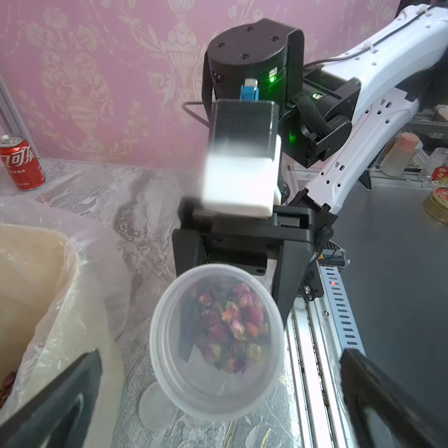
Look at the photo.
Teleop check — nudging the hand 10 cm forward, would it still be short of the pale round disc at (155,404)?
Answer:
Yes.
left or right of the gripper, the pale round disc at (155,404)?
Answer:
Left.
Vertical offset of the pale round disc at (155,404) w.r.t. gripper axis, tool frame. [cm]
Answer:
29.8 cm down.
